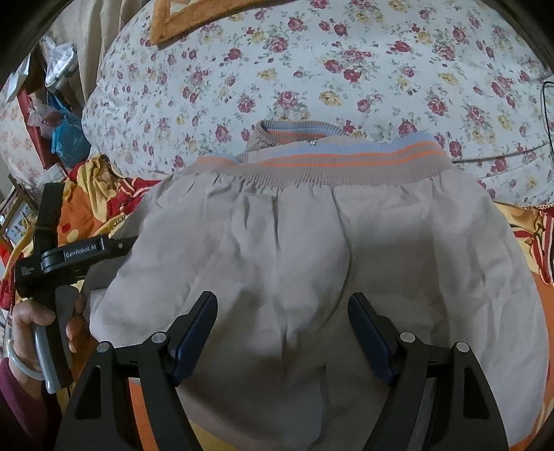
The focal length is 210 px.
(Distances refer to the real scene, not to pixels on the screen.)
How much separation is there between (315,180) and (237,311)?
0.426ft

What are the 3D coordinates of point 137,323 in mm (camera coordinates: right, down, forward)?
(-102, 62, 118)

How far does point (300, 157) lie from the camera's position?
8.17 inches

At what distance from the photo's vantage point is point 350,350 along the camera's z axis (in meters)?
0.098

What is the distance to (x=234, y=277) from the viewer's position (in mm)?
138

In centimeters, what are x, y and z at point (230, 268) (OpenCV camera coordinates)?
(-3.5, 2.2, 14.3)

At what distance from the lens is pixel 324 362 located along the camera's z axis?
99mm

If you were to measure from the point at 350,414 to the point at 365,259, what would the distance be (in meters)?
0.097

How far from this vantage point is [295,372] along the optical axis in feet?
0.326

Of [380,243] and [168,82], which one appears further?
[168,82]

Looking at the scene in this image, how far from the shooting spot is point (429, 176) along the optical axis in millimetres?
153

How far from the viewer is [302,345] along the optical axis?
0.107 meters

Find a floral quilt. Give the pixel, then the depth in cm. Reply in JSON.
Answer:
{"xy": [311, 69], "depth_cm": 21.6}

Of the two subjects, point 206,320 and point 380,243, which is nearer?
point 206,320

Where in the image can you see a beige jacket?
[294, 263]

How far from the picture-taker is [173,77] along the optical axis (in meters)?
0.286

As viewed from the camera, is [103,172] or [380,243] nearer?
[380,243]

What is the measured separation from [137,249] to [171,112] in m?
0.295

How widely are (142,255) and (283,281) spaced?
124 millimetres
